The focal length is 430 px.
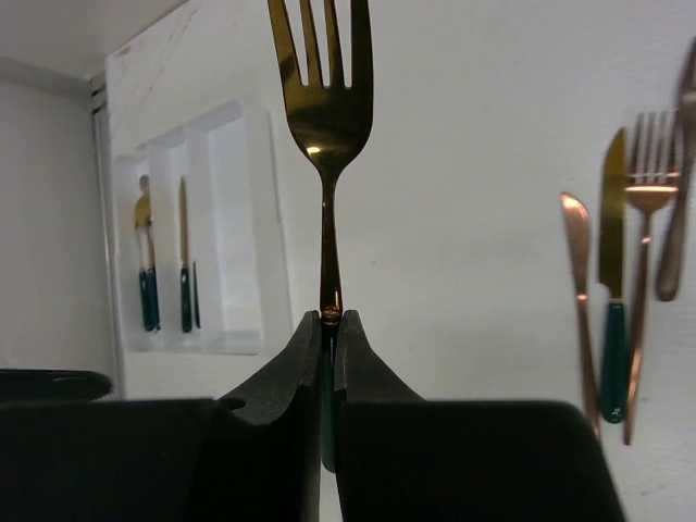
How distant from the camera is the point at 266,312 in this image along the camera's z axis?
18.36 inches

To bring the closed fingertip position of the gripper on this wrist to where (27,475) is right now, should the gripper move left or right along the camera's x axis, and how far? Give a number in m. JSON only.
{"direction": "left", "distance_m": 0.018}

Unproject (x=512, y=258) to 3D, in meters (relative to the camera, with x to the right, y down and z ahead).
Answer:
(0.124, -0.004, 0.326)

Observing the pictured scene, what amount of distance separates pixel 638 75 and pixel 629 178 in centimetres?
6.7

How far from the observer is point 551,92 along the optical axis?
0.308 metres

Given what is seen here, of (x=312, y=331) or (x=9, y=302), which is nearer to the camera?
(x=312, y=331)

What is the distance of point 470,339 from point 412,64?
23.8cm

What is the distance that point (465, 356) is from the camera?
1.145 ft

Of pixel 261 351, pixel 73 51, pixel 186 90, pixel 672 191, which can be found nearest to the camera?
pixel 672 191

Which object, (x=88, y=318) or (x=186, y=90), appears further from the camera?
(x=88, y=318)

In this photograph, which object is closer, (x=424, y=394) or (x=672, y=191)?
(x=672, y=191)

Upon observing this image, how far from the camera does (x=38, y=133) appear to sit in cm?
71.7

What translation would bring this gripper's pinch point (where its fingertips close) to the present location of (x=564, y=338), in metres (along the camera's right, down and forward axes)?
(0.160, 0.034, 0.158)

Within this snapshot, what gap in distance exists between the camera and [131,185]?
0.586m

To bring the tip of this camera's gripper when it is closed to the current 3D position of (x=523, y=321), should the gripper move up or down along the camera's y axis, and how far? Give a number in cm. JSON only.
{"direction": "down", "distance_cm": 2.4}

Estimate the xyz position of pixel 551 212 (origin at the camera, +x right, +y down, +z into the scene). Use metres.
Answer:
(0.146, -0.037, 0.310)

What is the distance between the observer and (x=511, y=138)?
0.324 meters

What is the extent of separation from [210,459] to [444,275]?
0.336 metres

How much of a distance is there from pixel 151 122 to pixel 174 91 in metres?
0.061

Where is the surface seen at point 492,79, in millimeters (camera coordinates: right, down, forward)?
(110, -143, 331)

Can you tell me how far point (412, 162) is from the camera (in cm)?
37.1

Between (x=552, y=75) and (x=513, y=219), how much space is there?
106 millimetres

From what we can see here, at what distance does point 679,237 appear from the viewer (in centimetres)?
26.7

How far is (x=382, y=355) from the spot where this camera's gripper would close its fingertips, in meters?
0.254

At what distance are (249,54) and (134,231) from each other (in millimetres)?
284

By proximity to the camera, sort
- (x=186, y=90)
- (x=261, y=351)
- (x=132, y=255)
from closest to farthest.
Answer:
(x=261, y=351) → (x=186, y=90) → (x=132, y=255)

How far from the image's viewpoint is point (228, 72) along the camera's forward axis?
0.497 m
